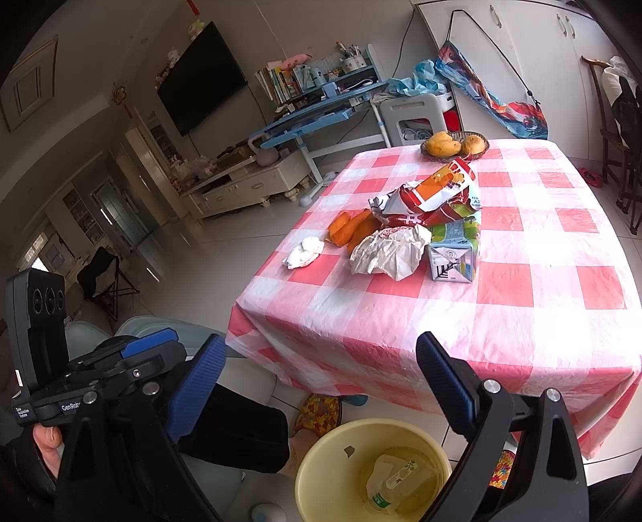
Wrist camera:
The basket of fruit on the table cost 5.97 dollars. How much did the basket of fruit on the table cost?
5.97 dollars
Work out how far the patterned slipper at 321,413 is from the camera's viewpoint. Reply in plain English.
Seen from the camera, the patterned slipper at 321,413 lies at a depth of 50.3 centimetres.
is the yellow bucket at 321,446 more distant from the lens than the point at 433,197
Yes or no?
yes
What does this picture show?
It shows a home interior with a checked table holding packaging and fruit, seen past black gripper arms and a yellow bin.
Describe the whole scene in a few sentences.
A table with a pink and white checked cover stands in a tiled room, holding colourful packaging, crumpled white material, orange items and a basket of yellow-orange fruit. A pale yellow bin sits on the floor in front of it, between black gripper parts. Behind are a blue desk with books, white cupboards and a dark television on the wall.
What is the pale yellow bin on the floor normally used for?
Holding rubbish
